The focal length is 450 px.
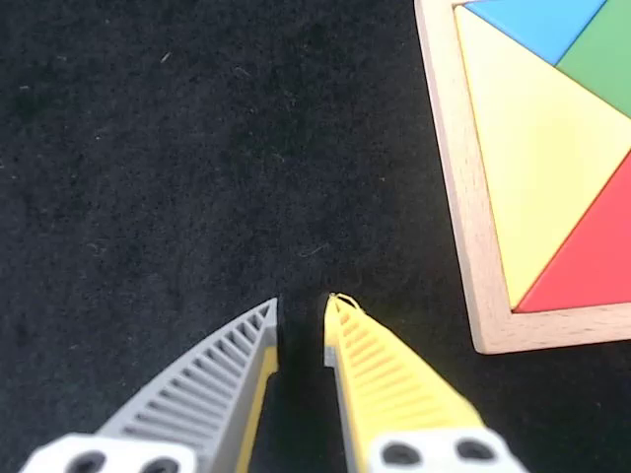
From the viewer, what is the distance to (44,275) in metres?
0.140

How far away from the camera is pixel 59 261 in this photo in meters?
0.141

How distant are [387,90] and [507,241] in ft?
0.202

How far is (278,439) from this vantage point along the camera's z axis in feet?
0.437

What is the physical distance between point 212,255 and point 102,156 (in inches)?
1.92

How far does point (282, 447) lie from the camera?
0.133m

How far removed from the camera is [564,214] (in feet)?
0.457

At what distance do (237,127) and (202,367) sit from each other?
0.078 metres

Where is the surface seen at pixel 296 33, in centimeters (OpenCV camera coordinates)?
(-0.3, -6.6, 15.0)

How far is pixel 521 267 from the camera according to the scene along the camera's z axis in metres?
0.138

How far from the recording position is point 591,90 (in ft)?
0.475

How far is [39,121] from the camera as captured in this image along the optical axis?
148 millimetres

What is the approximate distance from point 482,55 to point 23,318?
0.167m

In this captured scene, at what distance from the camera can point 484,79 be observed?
0.145m

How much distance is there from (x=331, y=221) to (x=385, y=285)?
26 mm

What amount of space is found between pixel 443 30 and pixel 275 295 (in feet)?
0.333

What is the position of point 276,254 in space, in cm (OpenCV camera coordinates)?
(-0.9, 0.8, 14.0)

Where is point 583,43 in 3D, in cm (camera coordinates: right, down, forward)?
(9.2, -6.1, 14.7)
